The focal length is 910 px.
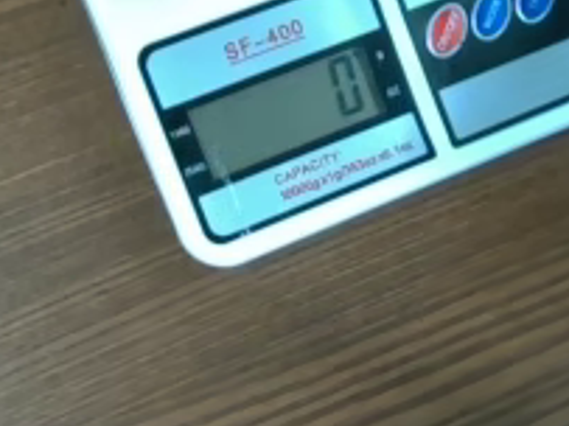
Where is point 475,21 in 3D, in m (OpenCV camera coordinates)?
(0.053, -0.053, 0.255)

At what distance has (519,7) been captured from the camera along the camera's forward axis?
0.258m

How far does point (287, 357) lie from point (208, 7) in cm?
9.8

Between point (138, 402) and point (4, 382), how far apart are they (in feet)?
0.119

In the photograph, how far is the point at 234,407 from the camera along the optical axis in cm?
25.2

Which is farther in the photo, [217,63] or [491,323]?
[491,323]

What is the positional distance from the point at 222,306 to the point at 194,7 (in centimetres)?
8.2

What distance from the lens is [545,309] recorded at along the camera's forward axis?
0.889 ft

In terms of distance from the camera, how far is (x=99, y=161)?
0.827 feet

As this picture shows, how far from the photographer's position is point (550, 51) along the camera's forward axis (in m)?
0.260

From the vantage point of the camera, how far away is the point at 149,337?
25.0 centimetres

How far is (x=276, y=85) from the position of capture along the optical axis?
24.2 centimetres

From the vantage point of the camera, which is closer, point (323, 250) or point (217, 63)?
point (217, 63)

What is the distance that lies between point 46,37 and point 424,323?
13.5cm

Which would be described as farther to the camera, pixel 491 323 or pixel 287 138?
pixel 491 323

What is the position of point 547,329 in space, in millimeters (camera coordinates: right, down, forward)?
(77, 34, 271)

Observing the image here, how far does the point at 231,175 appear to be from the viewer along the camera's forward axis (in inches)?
9.42

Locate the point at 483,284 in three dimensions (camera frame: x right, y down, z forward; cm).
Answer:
(5.8, 2.1, 26.8)

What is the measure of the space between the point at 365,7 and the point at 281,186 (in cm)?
5.4

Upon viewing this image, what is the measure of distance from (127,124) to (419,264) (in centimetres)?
9.3

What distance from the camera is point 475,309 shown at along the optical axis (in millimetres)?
267
